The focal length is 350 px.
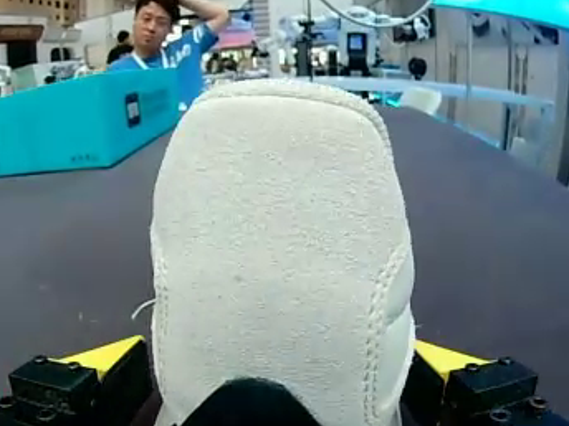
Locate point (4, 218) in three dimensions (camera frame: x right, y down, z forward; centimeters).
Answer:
(-31.6, 0.7, 30.3)

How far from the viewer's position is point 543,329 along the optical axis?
15.3cm

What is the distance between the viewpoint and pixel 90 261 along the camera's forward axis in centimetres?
23.2

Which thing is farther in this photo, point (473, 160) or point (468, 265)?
point (473, 160)

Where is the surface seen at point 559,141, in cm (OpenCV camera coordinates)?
(153.7, -39.6, 147.4)

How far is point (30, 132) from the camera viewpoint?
0.435 meters

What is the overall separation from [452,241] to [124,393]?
9.74 inches

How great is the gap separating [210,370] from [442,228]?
262mm

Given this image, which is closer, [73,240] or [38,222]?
[73,240]

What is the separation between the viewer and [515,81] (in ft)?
9.782

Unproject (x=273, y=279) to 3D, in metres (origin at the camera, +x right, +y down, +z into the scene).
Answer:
(-0.002, 0.011, 0.055)

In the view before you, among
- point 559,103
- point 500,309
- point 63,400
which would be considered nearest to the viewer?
point 63,400

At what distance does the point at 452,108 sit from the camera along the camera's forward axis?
3941 millimetres

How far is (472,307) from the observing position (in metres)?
0.180

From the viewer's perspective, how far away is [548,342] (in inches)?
5.63

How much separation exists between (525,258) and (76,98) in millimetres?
554

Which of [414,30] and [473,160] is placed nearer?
[473,160]

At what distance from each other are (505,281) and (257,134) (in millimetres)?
219

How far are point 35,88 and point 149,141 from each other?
24.1cm

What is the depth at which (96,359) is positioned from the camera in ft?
0.255

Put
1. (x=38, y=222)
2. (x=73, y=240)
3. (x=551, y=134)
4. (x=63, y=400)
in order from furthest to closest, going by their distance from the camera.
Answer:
1. (x=551, y=134)
2. (x=38, y=222)
3. (x=73, y=240)
4. (x=63, y=400)

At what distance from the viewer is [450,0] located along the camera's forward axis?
1.184 m

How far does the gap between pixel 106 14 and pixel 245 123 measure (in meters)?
6.901
